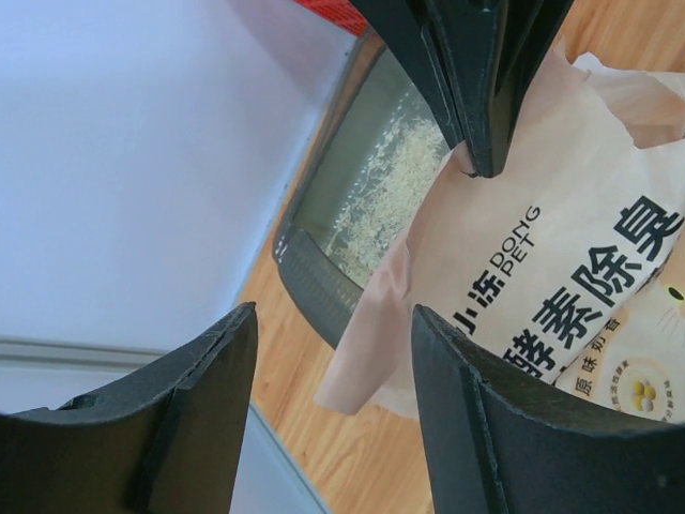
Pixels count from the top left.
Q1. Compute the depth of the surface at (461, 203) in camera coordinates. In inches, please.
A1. Around 7.7 in

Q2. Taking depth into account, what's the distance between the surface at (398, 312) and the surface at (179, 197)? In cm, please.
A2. Around 56.7 cm

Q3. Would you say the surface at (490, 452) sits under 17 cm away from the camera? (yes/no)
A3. Yes

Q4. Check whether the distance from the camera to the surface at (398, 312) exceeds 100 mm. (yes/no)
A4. Yes

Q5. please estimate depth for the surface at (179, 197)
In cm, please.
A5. Around 67.0 cm

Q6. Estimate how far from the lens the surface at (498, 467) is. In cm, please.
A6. Around 7.2 cm

